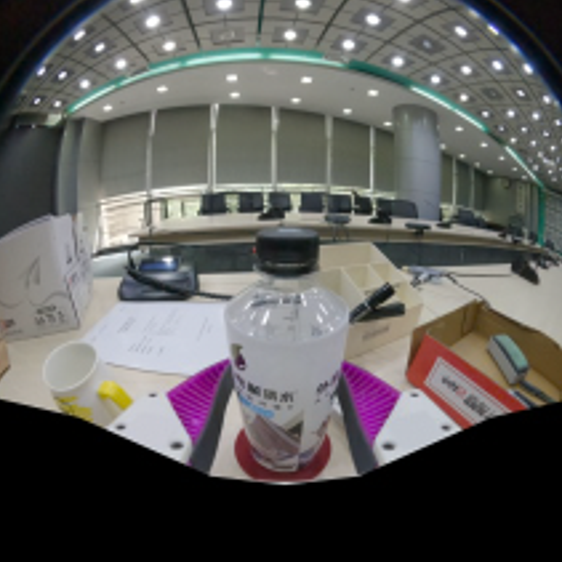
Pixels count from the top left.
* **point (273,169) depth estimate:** 477.9 cm.
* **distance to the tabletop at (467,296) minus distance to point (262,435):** 34.9 cm.
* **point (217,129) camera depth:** 406.2 cm.
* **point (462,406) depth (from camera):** 16.1 cm.
